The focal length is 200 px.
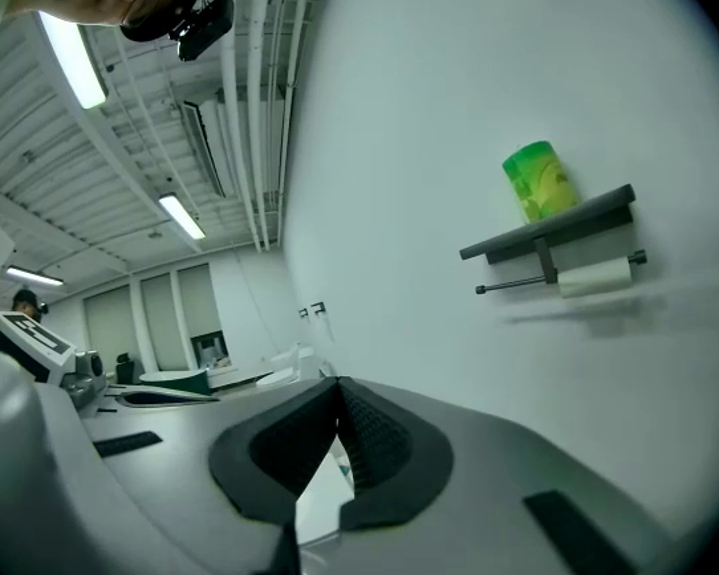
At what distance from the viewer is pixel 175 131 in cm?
106.8

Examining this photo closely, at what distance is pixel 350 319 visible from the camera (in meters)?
1.289

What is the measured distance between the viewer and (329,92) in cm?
73.3

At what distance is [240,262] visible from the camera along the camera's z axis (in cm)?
349.3

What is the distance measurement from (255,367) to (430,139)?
3960 millimetres

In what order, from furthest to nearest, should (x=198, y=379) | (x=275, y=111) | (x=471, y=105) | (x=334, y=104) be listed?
(x=198, y=379)
(x=275, y=111)
(x=334, y=104)
(x=471, y=105)

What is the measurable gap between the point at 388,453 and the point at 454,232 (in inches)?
19.31

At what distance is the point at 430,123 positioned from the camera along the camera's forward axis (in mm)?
399

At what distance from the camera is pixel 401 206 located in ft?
1.974

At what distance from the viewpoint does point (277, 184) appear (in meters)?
2.137

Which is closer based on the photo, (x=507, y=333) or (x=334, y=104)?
(x=507, y=333)

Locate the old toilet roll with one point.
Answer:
[594,278]

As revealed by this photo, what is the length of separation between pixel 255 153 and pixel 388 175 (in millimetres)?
1544

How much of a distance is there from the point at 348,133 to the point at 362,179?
0.235m

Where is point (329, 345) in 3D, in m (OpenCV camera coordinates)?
(-0.300, 0.596, 2.015)

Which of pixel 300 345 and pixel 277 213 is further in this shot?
pixel 300 345

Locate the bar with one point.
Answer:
[527, 281]

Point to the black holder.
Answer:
(551, 227)

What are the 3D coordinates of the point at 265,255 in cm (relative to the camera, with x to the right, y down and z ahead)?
(-187.2, -64.4, 372.6)

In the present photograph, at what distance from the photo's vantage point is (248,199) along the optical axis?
207.2 centimetres

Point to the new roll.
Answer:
[540, 182]
